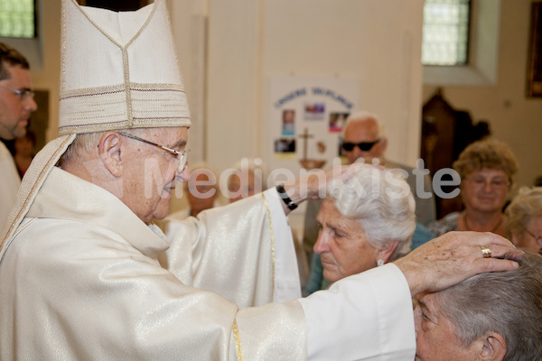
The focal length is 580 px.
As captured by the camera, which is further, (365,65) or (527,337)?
(365,65)

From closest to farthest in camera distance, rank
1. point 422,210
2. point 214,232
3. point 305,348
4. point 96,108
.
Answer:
point 305,348
point 96,108
point 214,232
point 422,210

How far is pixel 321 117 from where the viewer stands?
19.4 feet

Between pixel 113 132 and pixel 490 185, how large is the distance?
8.77 feet

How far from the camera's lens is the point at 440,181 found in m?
7.77

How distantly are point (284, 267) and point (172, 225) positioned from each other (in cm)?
54

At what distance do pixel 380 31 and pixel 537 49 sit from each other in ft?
22.1

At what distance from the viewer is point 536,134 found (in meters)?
11.5

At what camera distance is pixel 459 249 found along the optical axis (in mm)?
1588

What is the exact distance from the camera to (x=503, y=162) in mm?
3701

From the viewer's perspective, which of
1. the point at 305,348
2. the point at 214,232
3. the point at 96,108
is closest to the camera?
the point at 305,348

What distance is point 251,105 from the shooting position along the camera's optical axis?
5.80 meters

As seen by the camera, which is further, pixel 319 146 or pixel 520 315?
pixel 319 146

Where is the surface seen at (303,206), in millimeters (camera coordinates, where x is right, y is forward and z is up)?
(315, 5707, -253)

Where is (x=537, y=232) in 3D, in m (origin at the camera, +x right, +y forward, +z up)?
(1.24, 2.69, -0.24)

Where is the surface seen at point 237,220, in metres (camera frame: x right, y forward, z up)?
(-0.15, 2.59, -0.18)

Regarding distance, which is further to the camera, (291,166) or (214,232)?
(291,166)

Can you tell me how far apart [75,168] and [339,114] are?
4.35 meters

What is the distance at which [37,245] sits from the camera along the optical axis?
1.71m

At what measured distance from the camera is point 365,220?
2.45 meters

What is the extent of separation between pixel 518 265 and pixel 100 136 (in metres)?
1.30

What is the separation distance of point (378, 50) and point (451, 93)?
5.79m

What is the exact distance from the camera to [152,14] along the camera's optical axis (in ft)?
6.49
